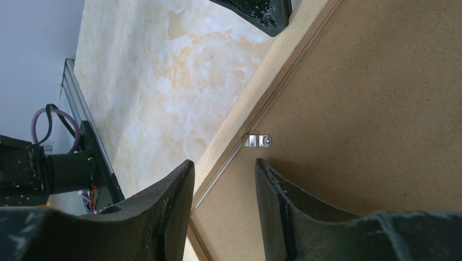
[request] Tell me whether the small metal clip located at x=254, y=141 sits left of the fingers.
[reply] no
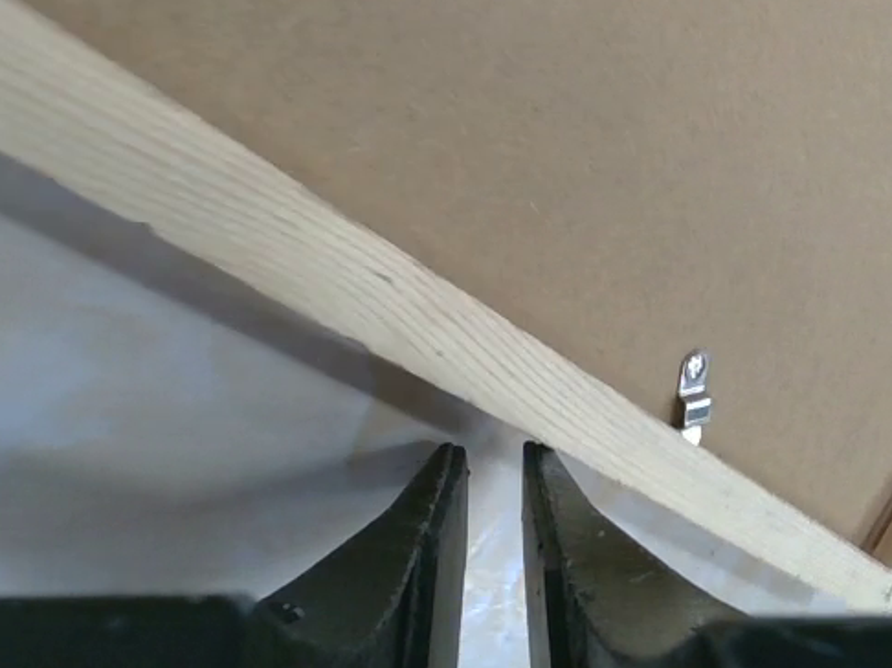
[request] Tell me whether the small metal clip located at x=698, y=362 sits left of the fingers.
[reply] no
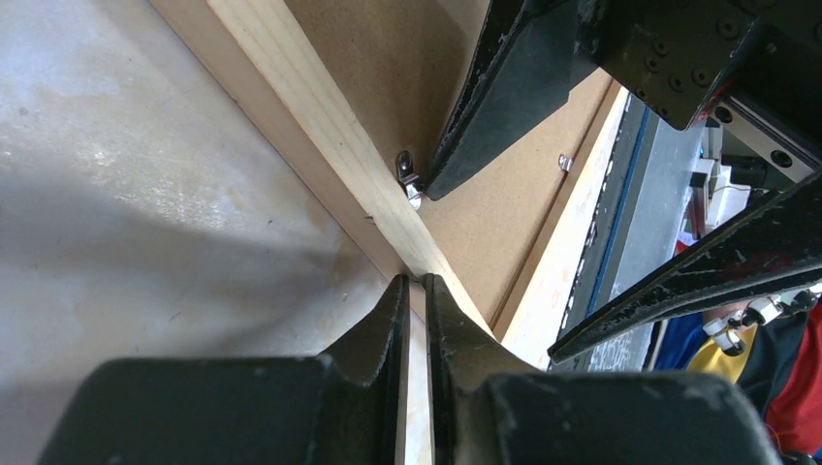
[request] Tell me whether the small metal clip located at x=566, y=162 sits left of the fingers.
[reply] no
